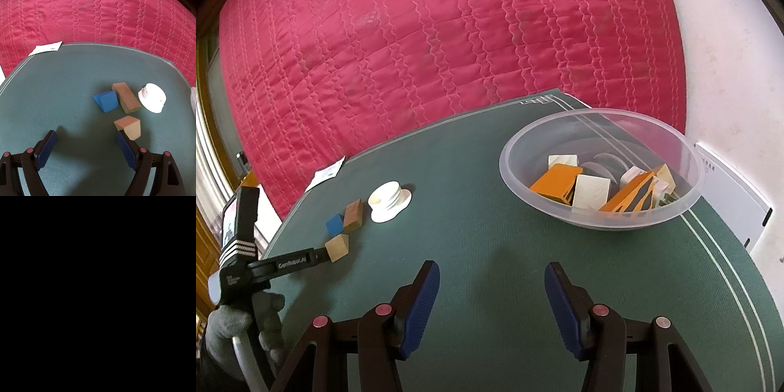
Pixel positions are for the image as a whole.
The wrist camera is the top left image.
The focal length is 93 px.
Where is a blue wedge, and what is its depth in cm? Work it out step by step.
Location: (107, 102)
Edge pixels: (98, 104), (117, 97)
Span in the image = sqrt((117 - 98)^2 + (104 - 97)^2) = 20 px
True span: about 3.2 cm
Depth = focal length * true span / span in the image = 93 * 3.2 / 20 = 14.9 cm
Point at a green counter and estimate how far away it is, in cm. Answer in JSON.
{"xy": [56, 90], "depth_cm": 17.6}
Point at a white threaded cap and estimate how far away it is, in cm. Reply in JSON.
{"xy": [153, 98], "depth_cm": 13.4}
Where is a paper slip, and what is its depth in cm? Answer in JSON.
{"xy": [46, 48], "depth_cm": 32.9}
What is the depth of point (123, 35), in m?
0.319
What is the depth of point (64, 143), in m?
0.117
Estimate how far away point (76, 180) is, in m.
0.088
